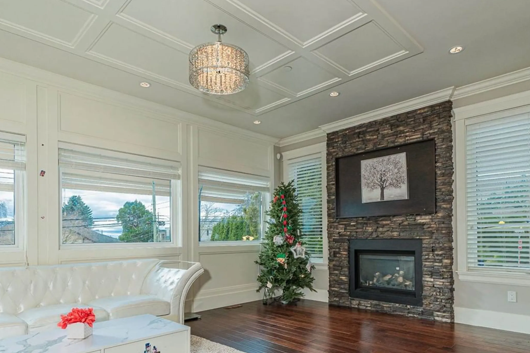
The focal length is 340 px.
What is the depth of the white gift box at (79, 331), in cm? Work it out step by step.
Opposite edges: (66, 330), (92, 330)
True span: about 17.7 cm
Apparent span = 92 - 66 = 26 px
Distance = focal length * true span / apparent span = 340 * 17.7 / 26 = 231.5 cm
